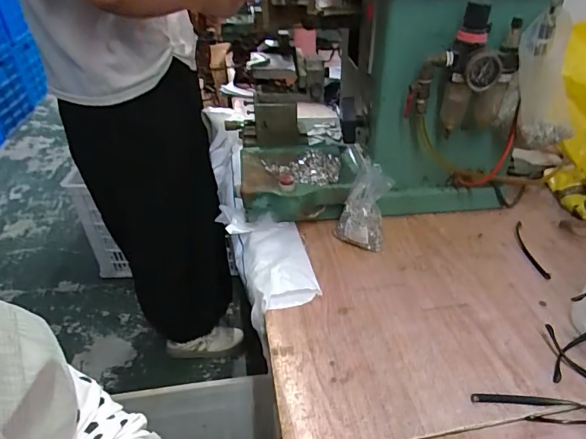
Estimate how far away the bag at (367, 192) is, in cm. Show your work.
Edge pixels: (361, 148), (346, 242)
Physical span: about 13.6 cm
Span in the image = sqrt((361 - 346)^2 + (242 - 148)^2) = 95 px
Focal length: about 430 px
Depth = focal length * physical span / span in the image = 430 * 13.6 / 95 = 61.6 cm
